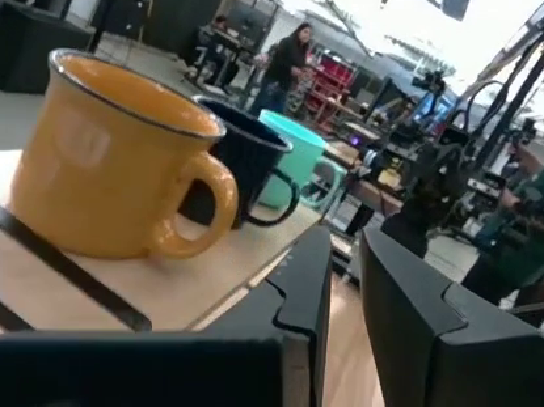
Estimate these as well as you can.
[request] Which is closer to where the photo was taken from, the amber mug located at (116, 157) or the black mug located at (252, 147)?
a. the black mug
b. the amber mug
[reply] b
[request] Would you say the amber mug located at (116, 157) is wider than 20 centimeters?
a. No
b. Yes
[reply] a
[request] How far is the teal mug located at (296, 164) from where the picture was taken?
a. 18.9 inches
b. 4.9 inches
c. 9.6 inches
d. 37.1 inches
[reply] a
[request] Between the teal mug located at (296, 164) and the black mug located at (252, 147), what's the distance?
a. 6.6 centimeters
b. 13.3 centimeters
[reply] b
